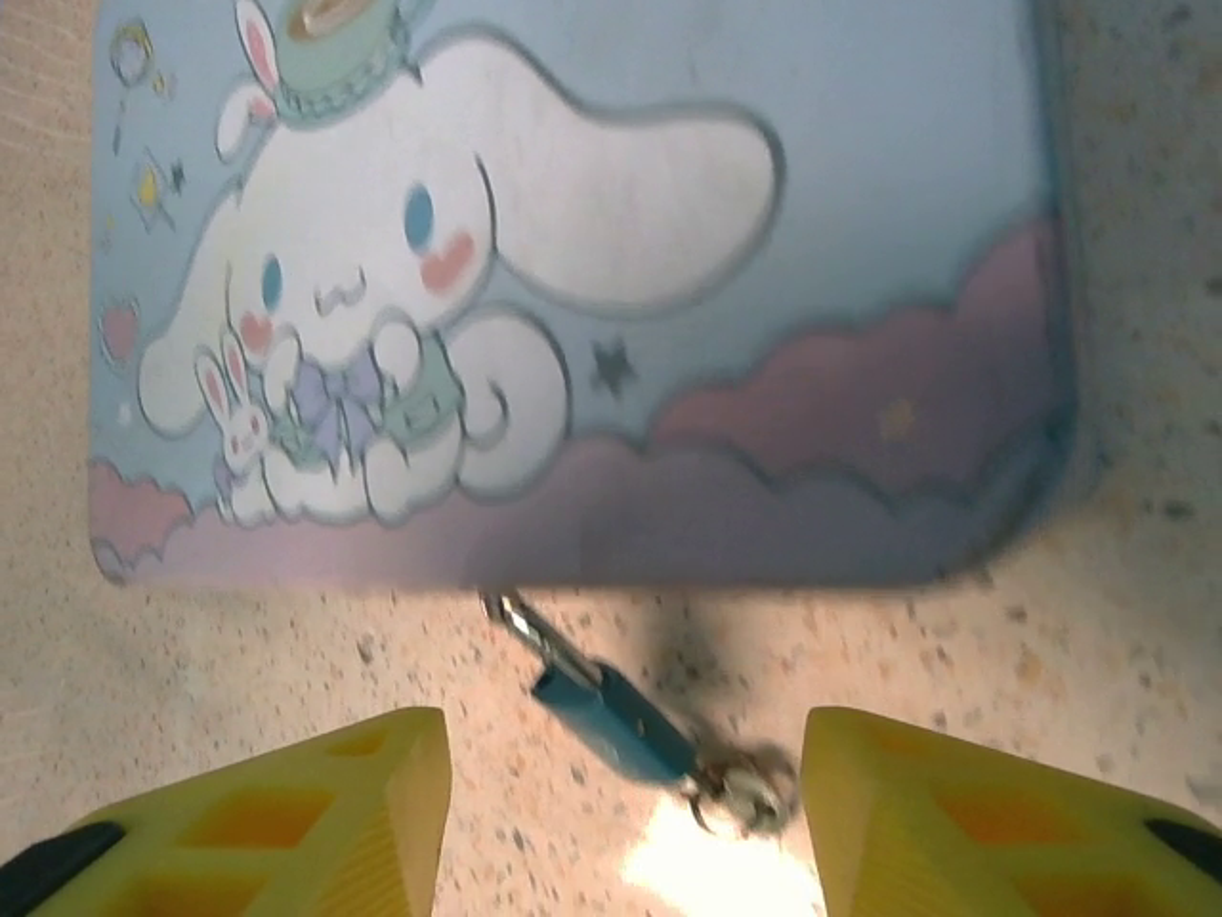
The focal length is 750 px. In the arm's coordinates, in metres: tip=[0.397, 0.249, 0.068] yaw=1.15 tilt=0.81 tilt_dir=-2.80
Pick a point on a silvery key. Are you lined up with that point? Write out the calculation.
Silvery key: pixel (749, 784)
Spot straight below the gripper: (803, 674)
Error right in the image ~ -0.010 m
Error up in the image ~ -0.021 m
Image right, in the arm's axes = (cos(yaw), sin(yaw)) = (cos(1.15), sin(1.15)) = (0.408, 0.913)
Image up, in the arm's axes = (-sin(yaw), cos(yaw)) = (-0.913, 0.408)
Move = error right * image right + error up * image up = -0.010 * (0.408, 0.913) + (-0.021) * (-0.913, 0.408) = (0.015, -0.018) m
Goal = tip + move = (0.397, 0.249) + (0.015, -0.018) = (0.412, 0.231) m
Length of the move = sqrt(0.015**2 + (-0.018)**2) = 0.023 m
Lined up (within 0.02 m)? 0.023 >= 0.02, so no
